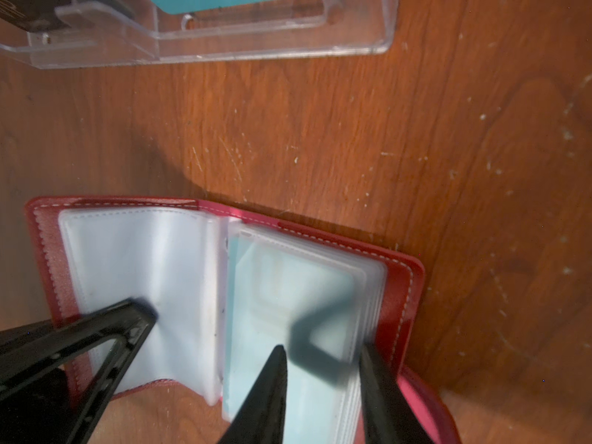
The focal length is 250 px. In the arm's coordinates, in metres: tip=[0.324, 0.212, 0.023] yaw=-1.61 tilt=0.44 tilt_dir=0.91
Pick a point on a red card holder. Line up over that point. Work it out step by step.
Red card holder: pixel (405, 269)
Going straight down, the gripper lands at: (320, 358)
Gap right in the picture ≈ 0.028 m
Gap up in the picture ≈ 0.033 m
Picture right, in the arm's axes = (cos(yaw), sin(yaw)) = (cos(-1.61), sin(-1.61)) = (-0.039, -0.999)
Picture up, in the arm's axes = (-sin(yaw), cos(yaw)) = (0.999, -0.039)
Move = gap right × picture right + gap up × picture up = 0.028 × (-0.039, -0.999) + 0.033 × (0.999, -0.039) = (0.032, -0.029) m
Target = tip + move = (0.324, 0.212) + (0.032, -0.029) = (0.356, 0.183) m
Distance to move = √(0.032² + (-0.029)²) = 0.043 m
Lined up already (within 0.02 m)? 0.043 ≥ 0.02, so no
